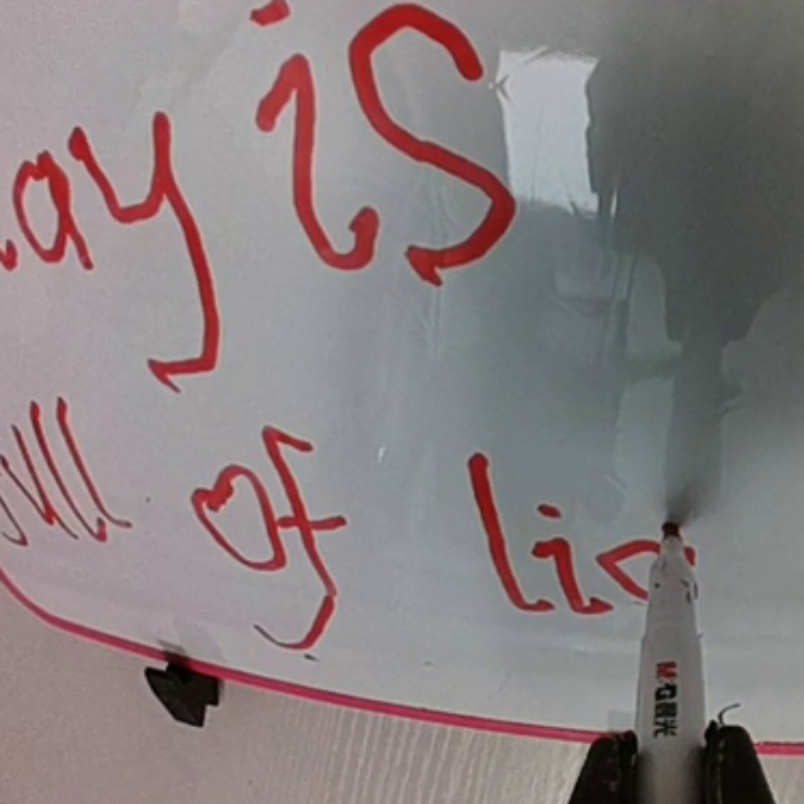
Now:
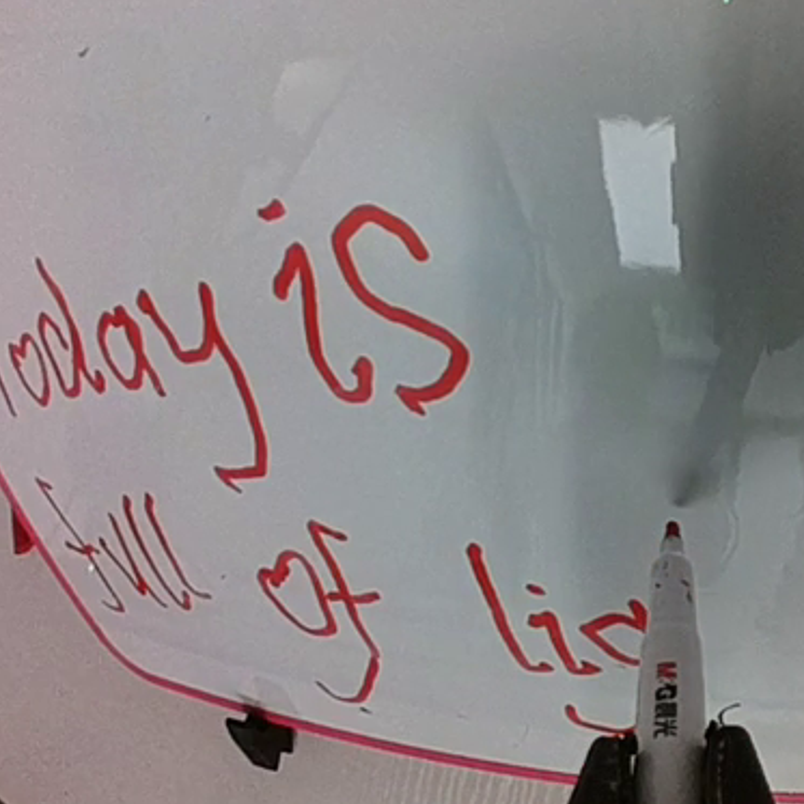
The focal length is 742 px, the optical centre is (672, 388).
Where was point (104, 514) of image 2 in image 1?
[6, 425]
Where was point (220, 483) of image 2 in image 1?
[154, 381]
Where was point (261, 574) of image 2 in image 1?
[197, 495]
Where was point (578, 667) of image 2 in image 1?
[585, 604]
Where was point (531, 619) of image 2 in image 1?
[537, 548]
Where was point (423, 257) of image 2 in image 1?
[474, 74]
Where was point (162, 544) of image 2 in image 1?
[75, 461]
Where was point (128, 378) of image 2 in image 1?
[46, 247]
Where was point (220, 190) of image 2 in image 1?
out of view
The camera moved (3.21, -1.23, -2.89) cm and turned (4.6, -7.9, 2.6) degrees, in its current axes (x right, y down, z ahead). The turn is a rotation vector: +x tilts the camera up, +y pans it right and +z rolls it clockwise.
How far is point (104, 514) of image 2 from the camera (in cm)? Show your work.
Match in image 1: (6, 425)
Lens distortion: too large to triangulate
Estimated depth: about 20.7 cm
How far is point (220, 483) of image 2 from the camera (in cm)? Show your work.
Match in image 1: (154, 381)
Lens distortion: too large to triangulate
Estimated depth: about 18.5 cm
